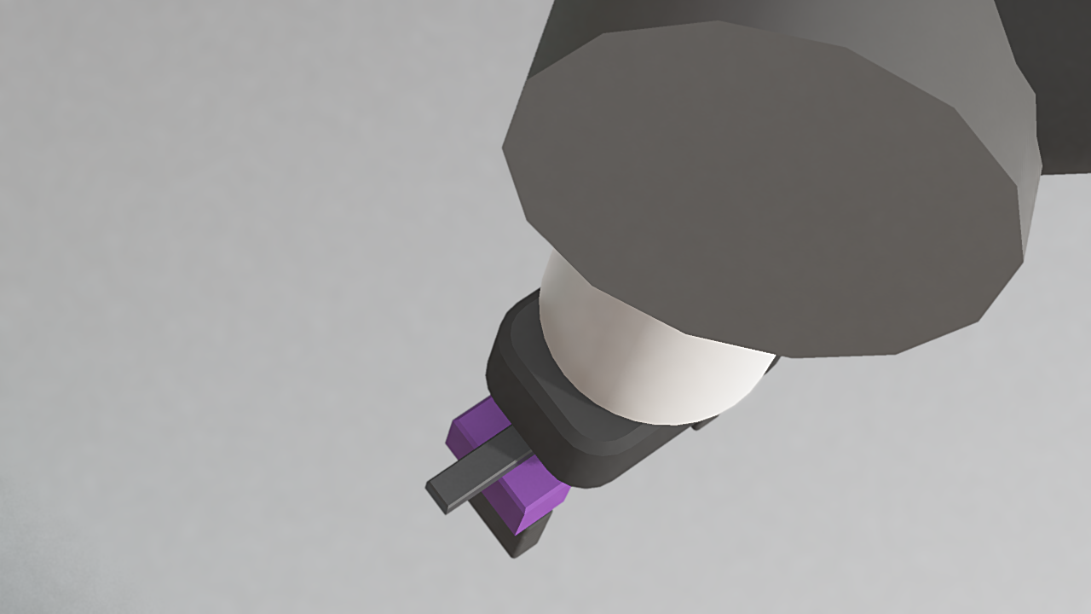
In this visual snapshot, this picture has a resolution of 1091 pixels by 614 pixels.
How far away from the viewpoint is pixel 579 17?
0.38 metres

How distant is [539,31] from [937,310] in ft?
5.89

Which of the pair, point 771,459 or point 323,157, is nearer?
point 771,459

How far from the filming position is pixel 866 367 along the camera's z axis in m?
1.98

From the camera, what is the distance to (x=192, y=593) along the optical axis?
6.101 ft

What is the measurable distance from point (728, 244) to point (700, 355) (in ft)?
0.33

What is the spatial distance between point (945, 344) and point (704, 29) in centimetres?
165.7

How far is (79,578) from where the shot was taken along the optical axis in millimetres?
1867

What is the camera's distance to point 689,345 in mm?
497

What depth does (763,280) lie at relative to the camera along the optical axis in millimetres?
410

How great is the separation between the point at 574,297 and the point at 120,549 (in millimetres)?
1423

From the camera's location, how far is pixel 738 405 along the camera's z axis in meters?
1.96

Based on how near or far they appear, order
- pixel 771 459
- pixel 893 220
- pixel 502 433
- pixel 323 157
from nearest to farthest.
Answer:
pixel 893 220 < pixel 502 433 < pixel 771 459 < pixel 323 157

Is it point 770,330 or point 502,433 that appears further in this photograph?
point 502,433

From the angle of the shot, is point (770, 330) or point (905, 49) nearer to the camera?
point (905, 49)

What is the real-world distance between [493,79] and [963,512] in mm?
581

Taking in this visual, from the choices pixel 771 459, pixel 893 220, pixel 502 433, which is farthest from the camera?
pixel 771 459

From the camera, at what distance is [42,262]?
2036mm

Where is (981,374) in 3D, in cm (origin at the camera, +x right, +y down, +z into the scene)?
(35.8, 5.6, 197.1)

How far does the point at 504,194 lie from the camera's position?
2.08 metres

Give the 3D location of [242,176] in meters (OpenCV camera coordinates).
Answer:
(-0.264, -0.114, 2.087)

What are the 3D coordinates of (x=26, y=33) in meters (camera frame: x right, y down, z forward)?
(-0.471, -0.248, 2.179)

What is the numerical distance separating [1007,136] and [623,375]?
0.537ft
